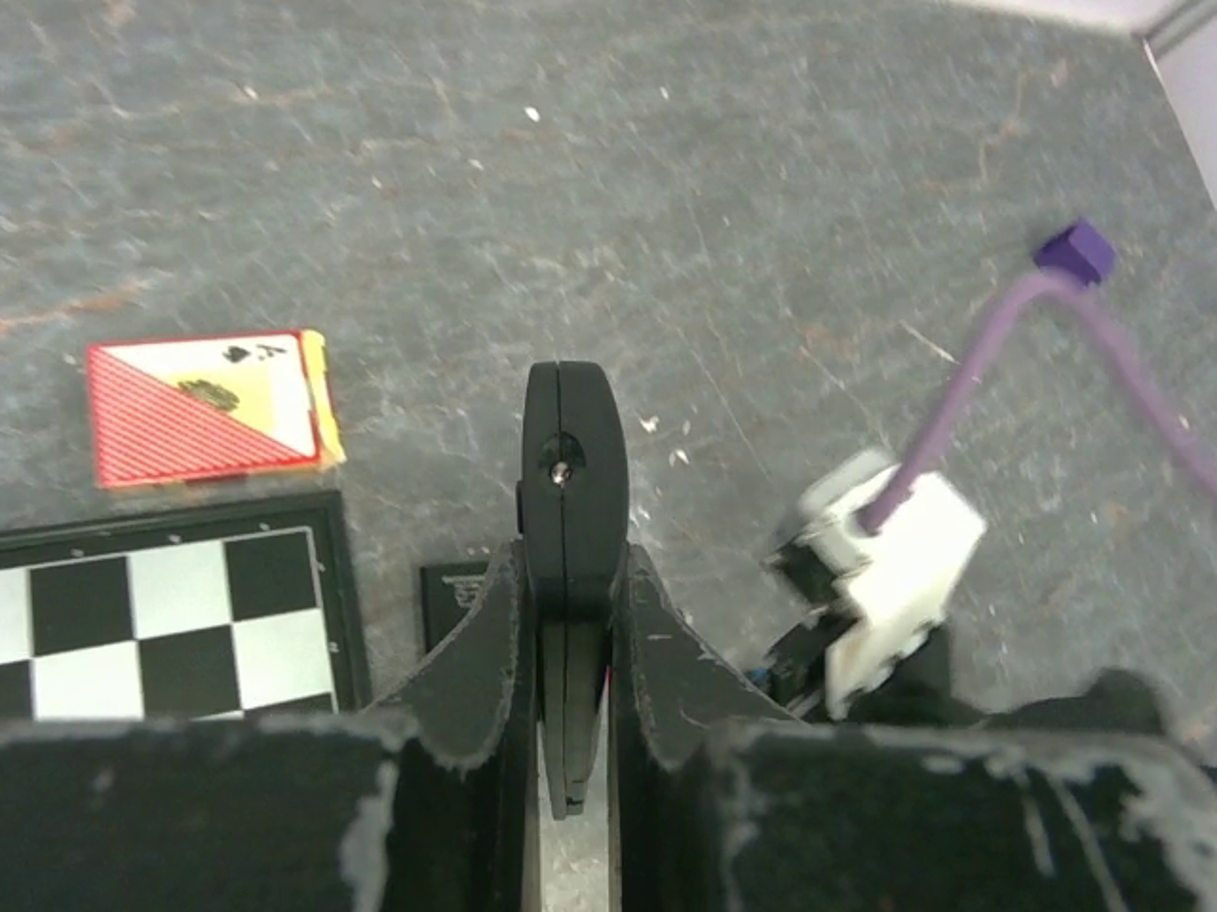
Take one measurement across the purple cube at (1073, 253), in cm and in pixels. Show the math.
Actual size ≈ 4.8 cm
Endpoints: (1055, 235), (1102, 283)
Size in pixels = sqrt((1102 - 1055)^2 + (283 - 235)^2) = 67 px
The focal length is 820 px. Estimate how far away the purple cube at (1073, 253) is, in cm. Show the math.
Distance from the camera = focal length * actual size / size in pixels = 820 * 4.8 / 67 = 58.7 cm
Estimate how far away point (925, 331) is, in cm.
55.3
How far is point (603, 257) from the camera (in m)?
0.479
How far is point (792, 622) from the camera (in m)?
0.452
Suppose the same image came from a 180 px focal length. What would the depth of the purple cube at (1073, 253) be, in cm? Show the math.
Distance from the camera = focal length * actual size / size in pixels = 180 * 4.8 / 67 = 12.9 cm
